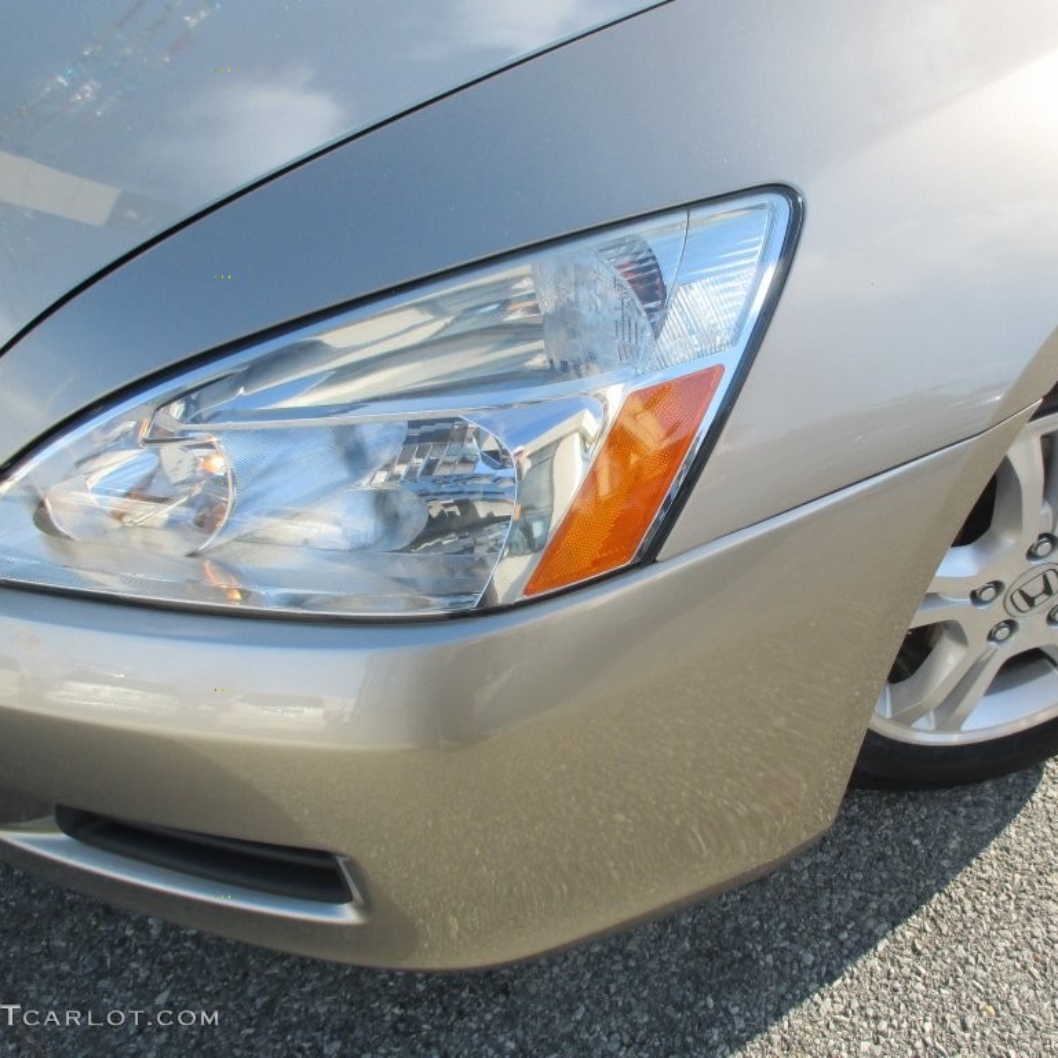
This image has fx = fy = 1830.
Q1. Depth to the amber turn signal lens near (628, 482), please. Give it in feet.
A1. ~4.7ft

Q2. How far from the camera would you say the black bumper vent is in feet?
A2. ~5.2ft

